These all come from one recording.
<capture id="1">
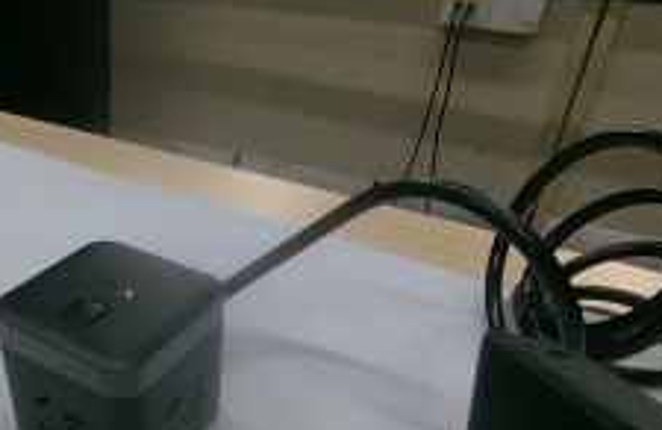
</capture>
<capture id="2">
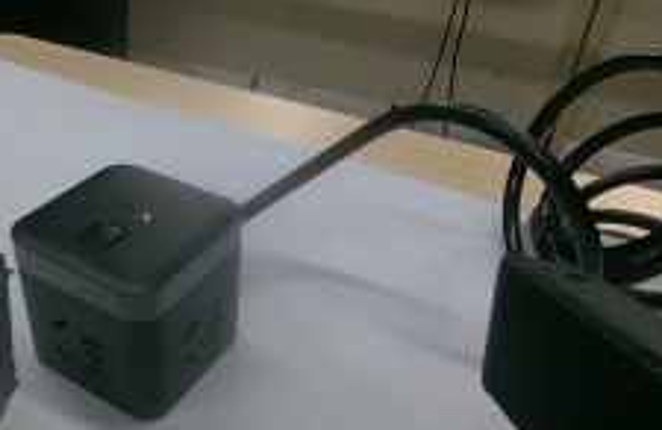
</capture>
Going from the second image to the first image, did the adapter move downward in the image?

yes

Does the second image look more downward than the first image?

yes

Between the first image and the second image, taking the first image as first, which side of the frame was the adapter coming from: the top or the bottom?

the bottom

